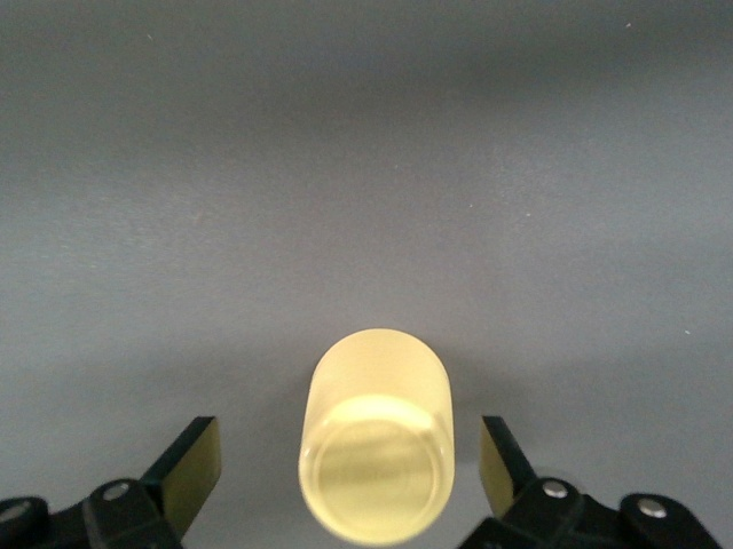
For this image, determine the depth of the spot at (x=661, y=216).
Approximately 23.3 centimeters

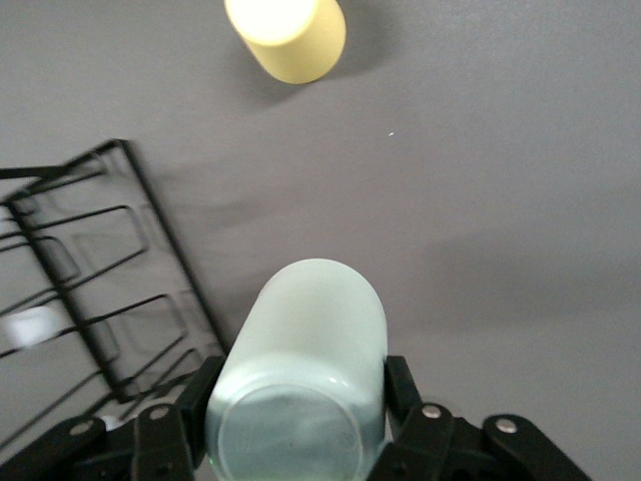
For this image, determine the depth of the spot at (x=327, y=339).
Approximately 12.7 centimeters

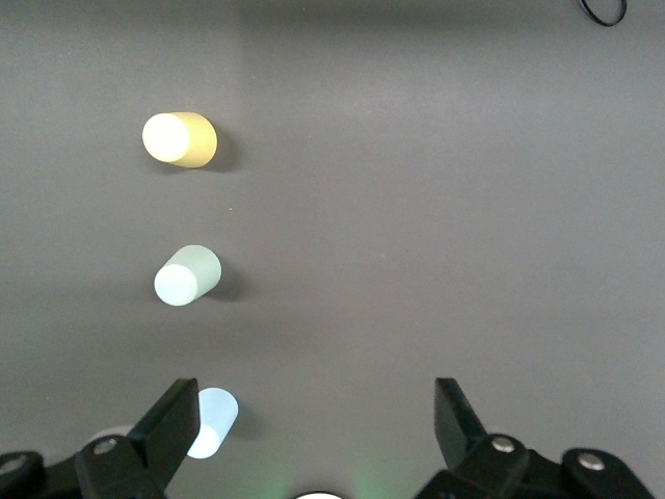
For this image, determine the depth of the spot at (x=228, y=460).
Approximately 68.0 centimeters

